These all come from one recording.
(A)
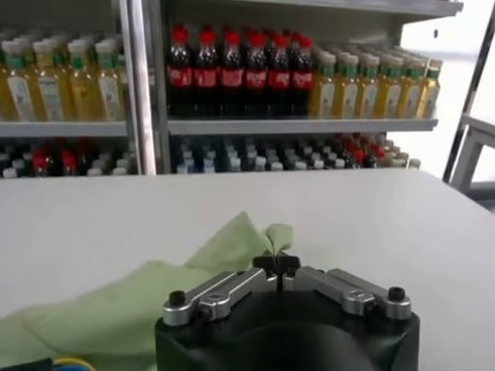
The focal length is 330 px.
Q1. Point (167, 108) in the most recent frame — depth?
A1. 0.967 m

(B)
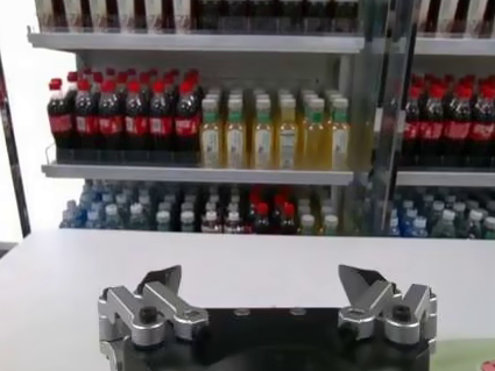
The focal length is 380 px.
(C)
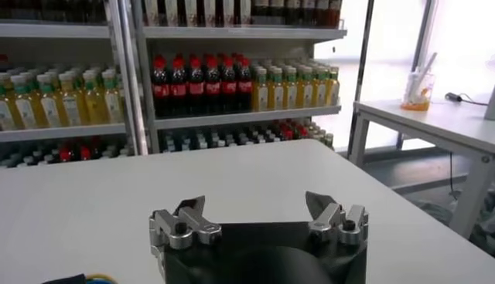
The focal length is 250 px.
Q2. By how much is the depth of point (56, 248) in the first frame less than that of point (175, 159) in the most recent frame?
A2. 0.228 m

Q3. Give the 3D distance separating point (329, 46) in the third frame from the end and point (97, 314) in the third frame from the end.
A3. 1.136 m

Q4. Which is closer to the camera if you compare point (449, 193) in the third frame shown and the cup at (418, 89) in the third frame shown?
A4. The cup at (418, 89) in the third frame shown

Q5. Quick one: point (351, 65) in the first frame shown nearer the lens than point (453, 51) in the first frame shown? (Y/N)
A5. Y

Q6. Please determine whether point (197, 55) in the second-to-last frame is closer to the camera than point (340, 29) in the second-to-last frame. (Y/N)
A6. N

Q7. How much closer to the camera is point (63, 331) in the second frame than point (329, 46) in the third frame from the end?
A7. 0.756 m

